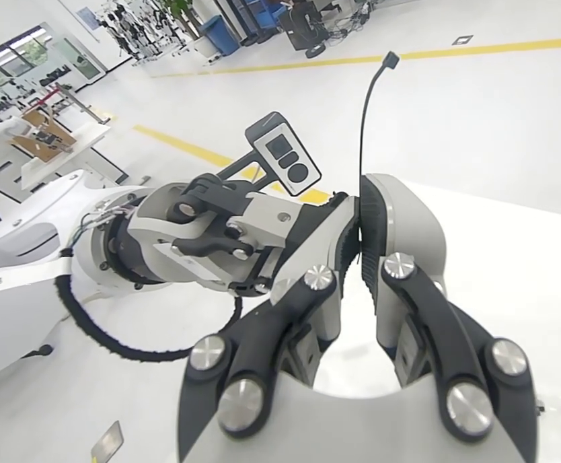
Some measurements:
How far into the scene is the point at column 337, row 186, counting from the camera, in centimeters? Roughly 171.2 cm.
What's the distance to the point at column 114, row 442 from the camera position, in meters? Roughly 1.529 m.
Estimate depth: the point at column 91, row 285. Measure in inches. Roughly 9.7 in.
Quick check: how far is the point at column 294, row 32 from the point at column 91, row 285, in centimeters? Roughly 399.1 cm.
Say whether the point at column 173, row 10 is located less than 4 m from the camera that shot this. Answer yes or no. No.
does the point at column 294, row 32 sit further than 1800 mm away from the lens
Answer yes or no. Yes.
